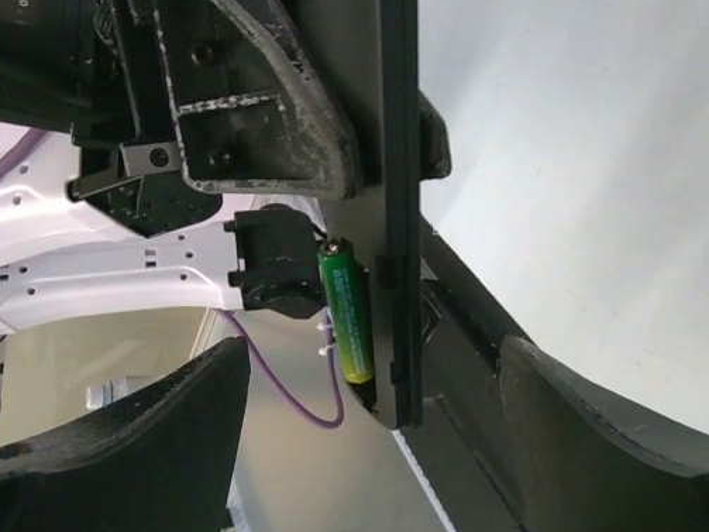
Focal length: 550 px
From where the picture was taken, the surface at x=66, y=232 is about 32.2 cm away.
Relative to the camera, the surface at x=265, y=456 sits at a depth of 72.2 cm.
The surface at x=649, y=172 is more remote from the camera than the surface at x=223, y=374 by 20.6 cm.
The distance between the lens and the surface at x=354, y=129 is 11.7 cm.
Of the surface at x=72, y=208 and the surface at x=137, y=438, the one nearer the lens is the surface at x=137, y=438.
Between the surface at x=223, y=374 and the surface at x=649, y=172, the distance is 30.4 cm.
